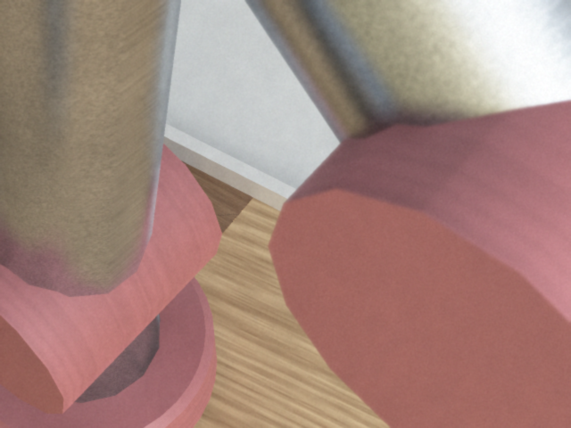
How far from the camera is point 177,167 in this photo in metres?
0.561

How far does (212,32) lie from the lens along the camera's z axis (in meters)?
0.788

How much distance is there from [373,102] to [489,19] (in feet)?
0.093

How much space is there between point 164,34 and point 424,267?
6.94 inches

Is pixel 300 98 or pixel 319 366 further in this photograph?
pixel 300 98

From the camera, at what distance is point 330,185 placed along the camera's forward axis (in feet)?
0.845

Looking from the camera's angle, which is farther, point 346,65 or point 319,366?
point 319,366

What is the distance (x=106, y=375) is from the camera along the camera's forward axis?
1.985 ft

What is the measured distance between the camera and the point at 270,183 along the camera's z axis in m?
0.713

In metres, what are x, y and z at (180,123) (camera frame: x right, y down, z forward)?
(-0.058, -0.050, 0.751)

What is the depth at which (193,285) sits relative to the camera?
25.81 inches

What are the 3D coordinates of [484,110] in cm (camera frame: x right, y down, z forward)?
(3.7, -1.9, 25.2)

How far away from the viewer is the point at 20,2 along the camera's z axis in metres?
0.361

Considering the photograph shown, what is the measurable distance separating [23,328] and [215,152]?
0.743 ft

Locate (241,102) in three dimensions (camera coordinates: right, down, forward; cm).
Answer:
(-2.5, -6.3, 75.9)

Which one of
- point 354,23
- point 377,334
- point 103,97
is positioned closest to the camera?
point 354,23

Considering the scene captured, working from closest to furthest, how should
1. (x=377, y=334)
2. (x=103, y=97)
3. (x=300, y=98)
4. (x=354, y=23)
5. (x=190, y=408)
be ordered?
(x=354, y=23) < (x=377, y=334) < (x=103, y=97) < (x=190, y=408) < (x=300, y=98)

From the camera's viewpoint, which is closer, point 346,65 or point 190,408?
point 346,65

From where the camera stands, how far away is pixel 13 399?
62.2 cm

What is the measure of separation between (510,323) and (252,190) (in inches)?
18.94

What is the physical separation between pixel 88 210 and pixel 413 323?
224 millimetres

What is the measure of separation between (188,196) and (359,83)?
310mm

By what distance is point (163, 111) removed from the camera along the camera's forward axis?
0.460 metres
